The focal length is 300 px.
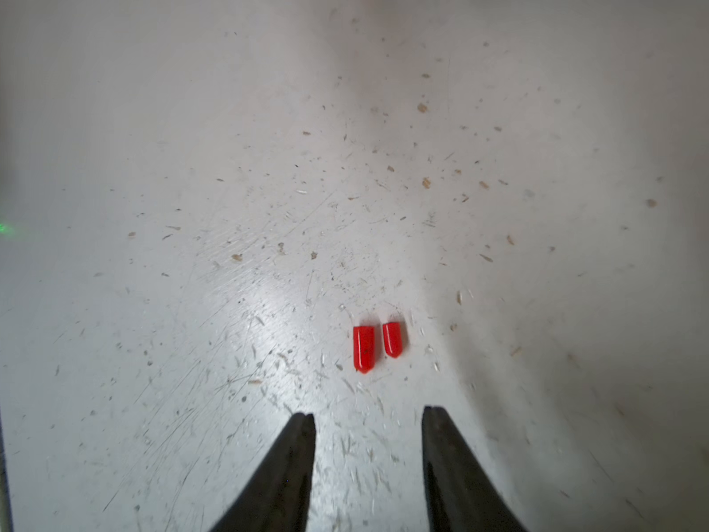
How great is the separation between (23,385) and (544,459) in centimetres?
34.8

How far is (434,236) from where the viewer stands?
0.170 meters

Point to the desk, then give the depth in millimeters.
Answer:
(160, 183), 217 millimeters

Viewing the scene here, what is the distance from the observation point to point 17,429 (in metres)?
0.222

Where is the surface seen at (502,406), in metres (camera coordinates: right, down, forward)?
(0.076, 0.068, 0.154)

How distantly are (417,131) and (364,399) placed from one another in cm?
15.0

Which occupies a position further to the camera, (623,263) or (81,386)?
(81,386)

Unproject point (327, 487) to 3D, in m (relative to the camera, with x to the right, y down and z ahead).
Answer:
(-0.015, 0.116, 0.169)

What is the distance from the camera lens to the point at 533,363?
153mm

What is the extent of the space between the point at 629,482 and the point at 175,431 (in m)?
0.250

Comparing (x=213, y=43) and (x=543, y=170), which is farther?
(x=213, y=43)

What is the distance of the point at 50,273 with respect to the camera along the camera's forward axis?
0.758 ft

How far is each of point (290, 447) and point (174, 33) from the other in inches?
11.26

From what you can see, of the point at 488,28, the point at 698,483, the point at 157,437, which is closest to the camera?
the point at 698,483

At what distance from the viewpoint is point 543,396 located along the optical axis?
5.92 inches

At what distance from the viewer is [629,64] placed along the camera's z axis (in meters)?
0.158

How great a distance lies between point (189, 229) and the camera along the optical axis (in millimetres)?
207

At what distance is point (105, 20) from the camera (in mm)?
247
